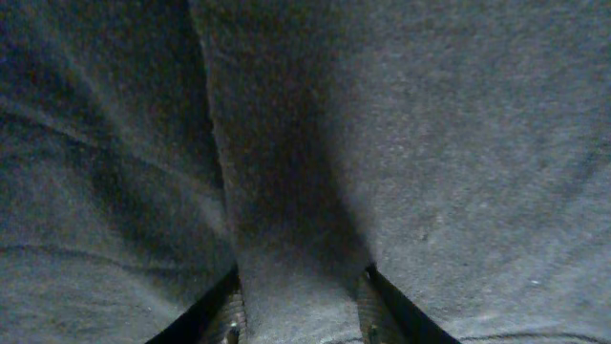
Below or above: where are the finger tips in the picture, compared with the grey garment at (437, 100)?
Below.
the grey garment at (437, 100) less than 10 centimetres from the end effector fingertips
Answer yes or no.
Yes.
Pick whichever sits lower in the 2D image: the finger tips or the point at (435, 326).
The point at (435, 326).
